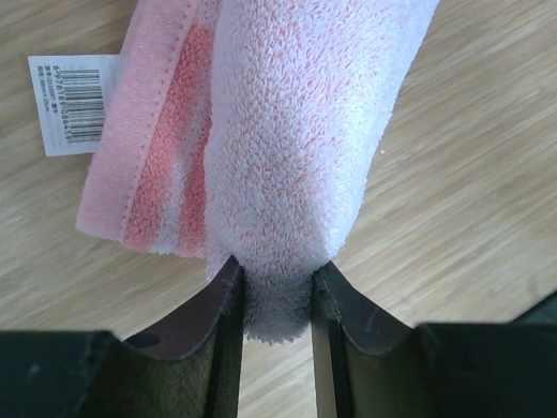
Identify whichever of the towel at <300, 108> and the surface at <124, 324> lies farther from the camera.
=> surface at <124, 324>
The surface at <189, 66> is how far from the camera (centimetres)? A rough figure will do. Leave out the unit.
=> 13
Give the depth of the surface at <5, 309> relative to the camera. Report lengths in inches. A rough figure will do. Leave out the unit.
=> 6
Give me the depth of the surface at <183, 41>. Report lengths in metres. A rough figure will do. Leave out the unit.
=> 0.13
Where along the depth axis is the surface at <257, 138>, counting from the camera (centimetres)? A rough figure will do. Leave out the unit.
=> 11
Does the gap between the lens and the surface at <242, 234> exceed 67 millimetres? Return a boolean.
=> True
